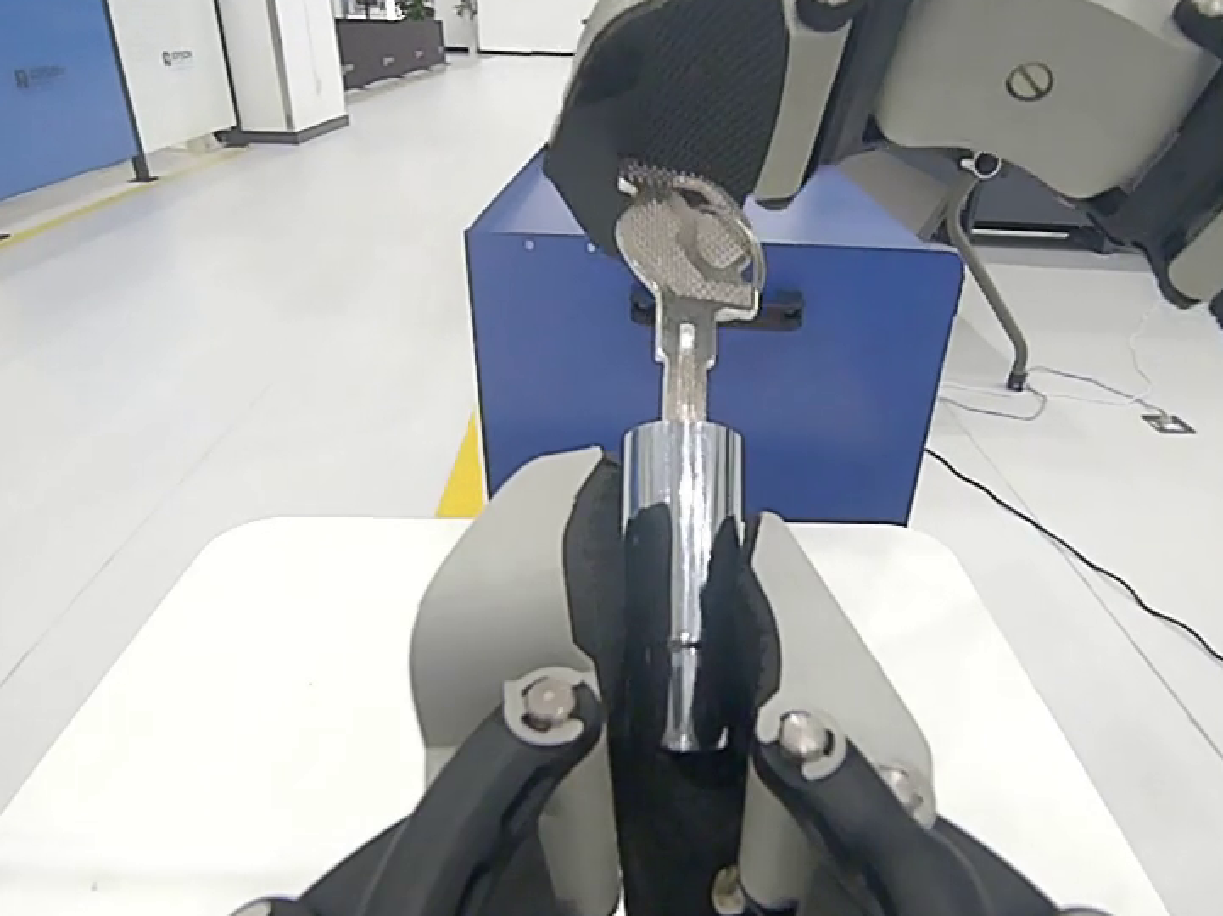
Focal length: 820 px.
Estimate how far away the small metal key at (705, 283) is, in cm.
15.4
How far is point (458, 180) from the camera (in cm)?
468.9
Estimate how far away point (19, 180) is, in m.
3.651
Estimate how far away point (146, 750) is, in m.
0.453
